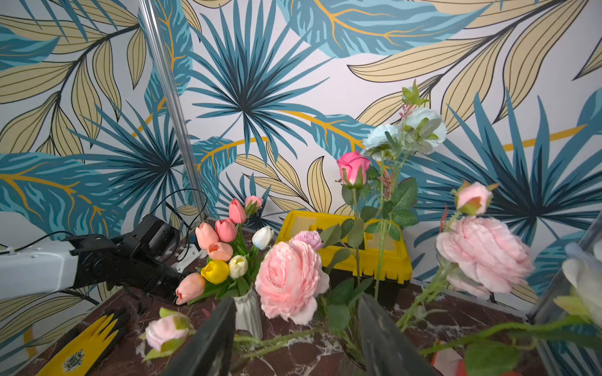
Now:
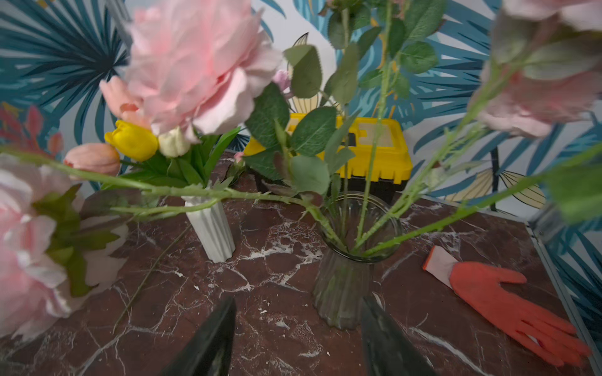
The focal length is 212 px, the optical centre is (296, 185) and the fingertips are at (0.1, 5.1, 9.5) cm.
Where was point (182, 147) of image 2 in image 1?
[243, 271]
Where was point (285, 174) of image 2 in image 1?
[323, 315]
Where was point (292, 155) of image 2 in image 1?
[327, 304]
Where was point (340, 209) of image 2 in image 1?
[355, 321]
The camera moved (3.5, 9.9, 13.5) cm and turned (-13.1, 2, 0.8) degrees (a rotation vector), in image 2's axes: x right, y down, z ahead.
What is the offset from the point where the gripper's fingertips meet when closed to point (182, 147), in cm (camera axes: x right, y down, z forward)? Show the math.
In image 1: (243, 271)
Lens distortion: small, but non-square pixels can throw off triangulation
Depth by eye ≈ 26.0 cm
Right of the camera ≈ -14.0 cm
Down from the camera ≈ -4.3 cm
Offset = (right, down, depth) - fingertips = (-14.0, -4.3, 26.0) - (0.1, 5.1, 9.5) = (-14.1, -9.4, 16.5) cm
Is that point where the fingertips would close? no
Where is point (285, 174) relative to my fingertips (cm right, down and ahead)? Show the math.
In image 1: (323, 315)
Lens distortion: small, but non-square pixels can throw off triangulation
Depth by eye ≈ 15.1 cm
Right of the camera = (x - centre x) * depth / focal length = (285 - 296) * 15.1 / 212 = -0.8 cm
Down from the camera = (y - centre y) * depth / focal length = (174 - 185) * 15.1 / 212 = -0.8 cm
Offset = (right, down, depth) - fingertips = (-0.8, -0.8, 15.1) - (0.1, 5.1, 9.5) = (-0.9, -5.9, 5.6) cm
Is that point where the fingertips would close? no
